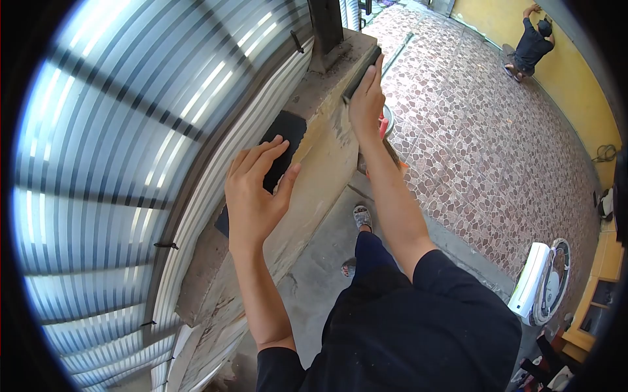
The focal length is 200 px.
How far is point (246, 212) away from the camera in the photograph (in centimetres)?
24.6

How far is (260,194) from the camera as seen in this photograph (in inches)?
9.88

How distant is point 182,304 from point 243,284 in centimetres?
19.4

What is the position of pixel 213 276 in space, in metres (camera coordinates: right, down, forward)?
(-0.193, 0.142, 0.299)

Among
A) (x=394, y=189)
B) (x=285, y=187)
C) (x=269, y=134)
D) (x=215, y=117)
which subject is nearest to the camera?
(x=215, y=117)

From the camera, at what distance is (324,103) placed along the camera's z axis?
1.005 feet

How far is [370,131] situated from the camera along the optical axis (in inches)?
13.91

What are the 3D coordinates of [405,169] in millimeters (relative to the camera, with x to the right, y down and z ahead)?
(632, -209, 1437)

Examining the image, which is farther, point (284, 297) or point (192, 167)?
point (284, 297)

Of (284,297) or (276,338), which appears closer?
(276,338)

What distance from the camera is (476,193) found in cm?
129.5

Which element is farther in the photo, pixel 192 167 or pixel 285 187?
pixel 285 187

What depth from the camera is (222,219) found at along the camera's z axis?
1.006 ft

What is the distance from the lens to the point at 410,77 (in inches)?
59.81

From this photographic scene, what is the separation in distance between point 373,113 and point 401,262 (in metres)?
0.294

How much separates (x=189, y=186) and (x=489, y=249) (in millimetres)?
1925

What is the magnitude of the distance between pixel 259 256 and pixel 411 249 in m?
0.274

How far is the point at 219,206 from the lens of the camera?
31.0 cm

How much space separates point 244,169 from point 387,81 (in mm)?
1780

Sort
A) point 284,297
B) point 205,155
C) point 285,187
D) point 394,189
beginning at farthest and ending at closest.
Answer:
1. point 284,297
2. point 394,189
3. point 285,187
4. point 205,155

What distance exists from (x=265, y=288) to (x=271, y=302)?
0.101 ft

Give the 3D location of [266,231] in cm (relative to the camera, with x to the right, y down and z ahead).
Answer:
(-7.6, 4.7, 26.7)

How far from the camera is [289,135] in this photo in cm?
30.1
